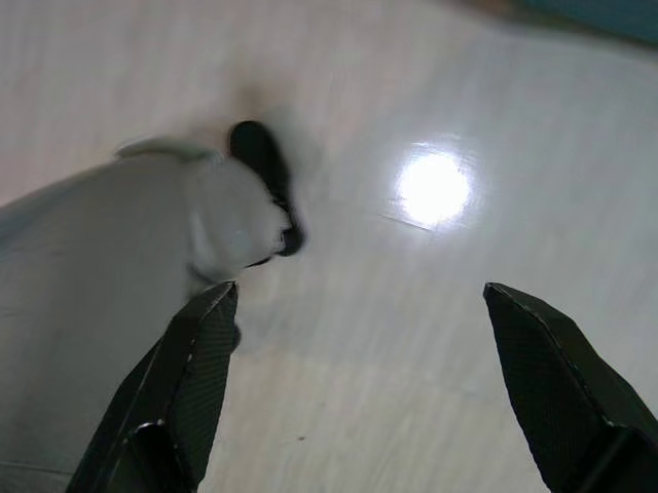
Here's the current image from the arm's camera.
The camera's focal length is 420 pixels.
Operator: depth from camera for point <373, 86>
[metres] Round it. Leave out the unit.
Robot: 0.57
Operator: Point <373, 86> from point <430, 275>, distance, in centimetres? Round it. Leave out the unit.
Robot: 29
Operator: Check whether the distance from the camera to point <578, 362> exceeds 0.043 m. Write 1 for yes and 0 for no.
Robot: 1
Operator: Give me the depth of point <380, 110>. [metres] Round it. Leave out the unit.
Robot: 0.57
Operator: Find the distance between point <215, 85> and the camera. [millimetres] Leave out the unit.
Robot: 570
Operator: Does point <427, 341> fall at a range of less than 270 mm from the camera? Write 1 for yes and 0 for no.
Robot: 0
